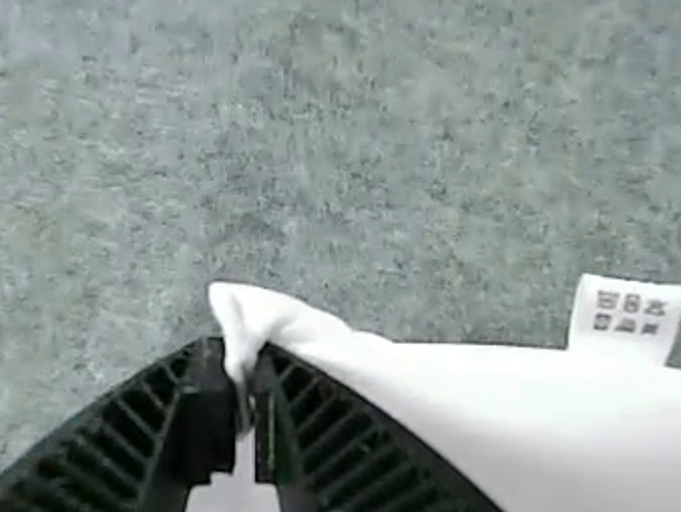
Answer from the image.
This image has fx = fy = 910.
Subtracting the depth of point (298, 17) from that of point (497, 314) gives -0.042 meters.
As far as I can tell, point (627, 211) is 0.268 meters from the camera.
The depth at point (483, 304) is 0.253 meters.
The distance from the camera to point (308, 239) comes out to 0.259 meters.
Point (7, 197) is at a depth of 0.260 meters.
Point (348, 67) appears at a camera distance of 0.286 meters.
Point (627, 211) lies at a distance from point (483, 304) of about 0.052 meters.
